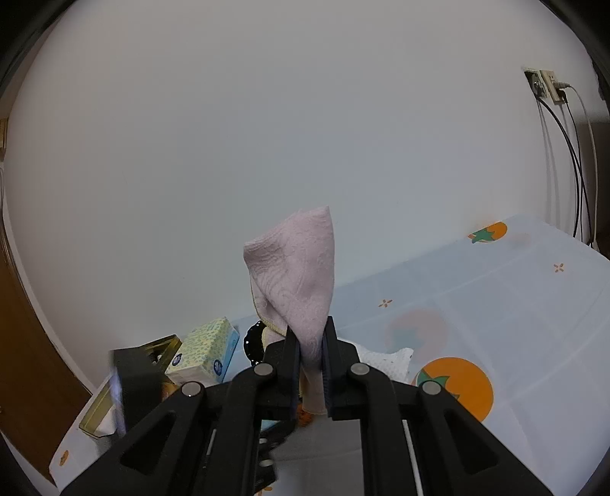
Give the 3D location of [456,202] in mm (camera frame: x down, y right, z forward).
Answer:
(-109, 284, 361)

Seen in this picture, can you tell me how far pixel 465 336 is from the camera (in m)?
0.211

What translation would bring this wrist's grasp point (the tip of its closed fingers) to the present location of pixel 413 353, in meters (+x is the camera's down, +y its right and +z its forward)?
(0.070, 0.125, 0.105)

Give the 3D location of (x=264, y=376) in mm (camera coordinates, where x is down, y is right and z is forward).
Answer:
(38, -13, 70)

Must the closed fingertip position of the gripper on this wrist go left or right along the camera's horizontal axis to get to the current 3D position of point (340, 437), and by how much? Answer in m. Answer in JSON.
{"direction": "right", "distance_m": 0.035}

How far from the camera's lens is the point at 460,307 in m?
0.253

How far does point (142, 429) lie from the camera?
1.62 inches

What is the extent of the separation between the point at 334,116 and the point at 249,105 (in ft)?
0.458

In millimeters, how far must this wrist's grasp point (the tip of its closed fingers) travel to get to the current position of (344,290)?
310

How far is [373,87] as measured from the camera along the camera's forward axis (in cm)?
29.2

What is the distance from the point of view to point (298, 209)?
39.4cm

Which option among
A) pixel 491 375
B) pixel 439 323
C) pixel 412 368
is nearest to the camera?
pixel 491 375

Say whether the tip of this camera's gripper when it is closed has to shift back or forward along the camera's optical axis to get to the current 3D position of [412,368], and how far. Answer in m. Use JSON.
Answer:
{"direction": "forward", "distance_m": 0.087}

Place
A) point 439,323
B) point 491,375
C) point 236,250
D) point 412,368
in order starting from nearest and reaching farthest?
point 491,375, point 412,368, point 439,323, point 236,250

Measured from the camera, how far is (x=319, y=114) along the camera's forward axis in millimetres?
322

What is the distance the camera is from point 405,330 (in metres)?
0.274

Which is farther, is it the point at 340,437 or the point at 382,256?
the point at 382,256

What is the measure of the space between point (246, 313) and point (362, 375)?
17.98 inches

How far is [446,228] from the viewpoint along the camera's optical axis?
38.4 cm

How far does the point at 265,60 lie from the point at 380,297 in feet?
1.444

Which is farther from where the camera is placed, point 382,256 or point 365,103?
point 382,256

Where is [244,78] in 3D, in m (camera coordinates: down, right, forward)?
(-0.305, -0.099, 0.295)

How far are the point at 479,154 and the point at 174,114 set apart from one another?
572mm

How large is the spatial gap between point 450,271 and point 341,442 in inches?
11.58

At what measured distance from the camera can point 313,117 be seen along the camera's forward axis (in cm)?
32.5

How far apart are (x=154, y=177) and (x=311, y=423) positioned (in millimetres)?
489
